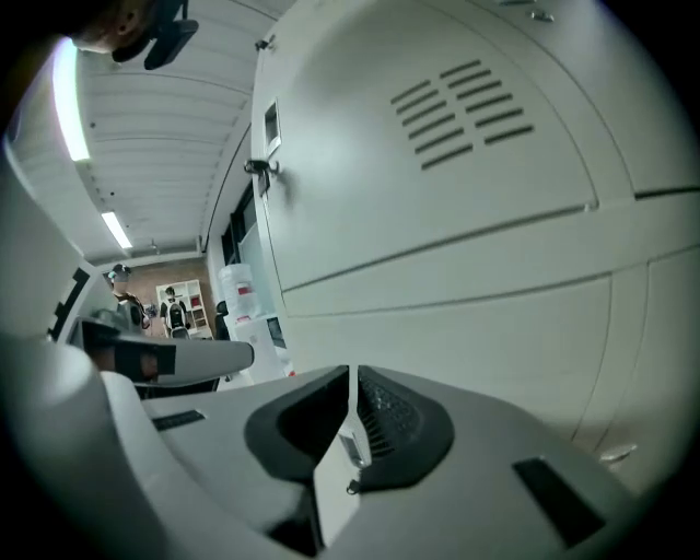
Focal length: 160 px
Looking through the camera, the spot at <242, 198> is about 2011 mm away.
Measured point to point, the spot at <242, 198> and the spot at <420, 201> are 2840 mm apart.
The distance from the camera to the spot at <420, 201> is 74 mm.
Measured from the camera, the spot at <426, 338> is 86 mm away.
